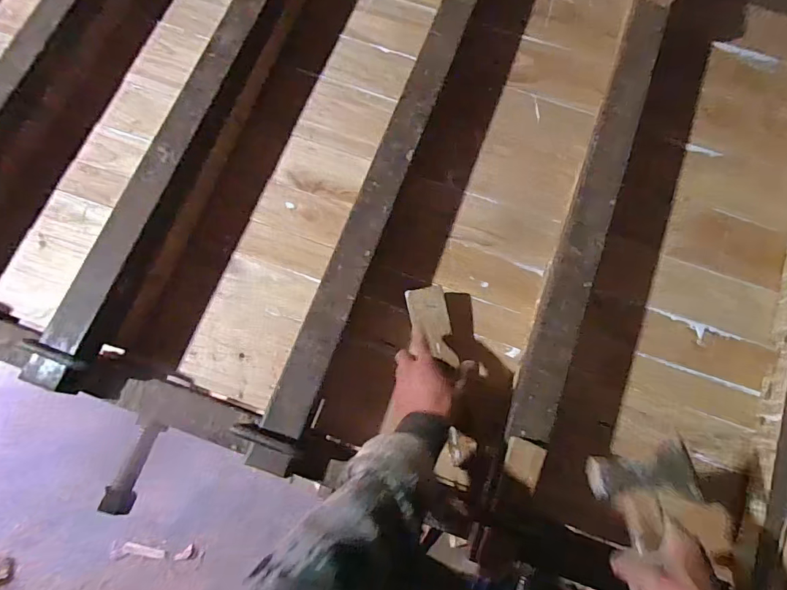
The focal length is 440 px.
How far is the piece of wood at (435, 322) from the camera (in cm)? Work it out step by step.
Endpoints: (432, 285), (450, 367)
True size ~ 12.4 cm
Size in pixels = sqrt((450 - 432)**2 + (367 - 285)**2) = 84 px
Depth = focal length * true size / size in pixels = 440 * 12.4 / 84 = 65.0 cm
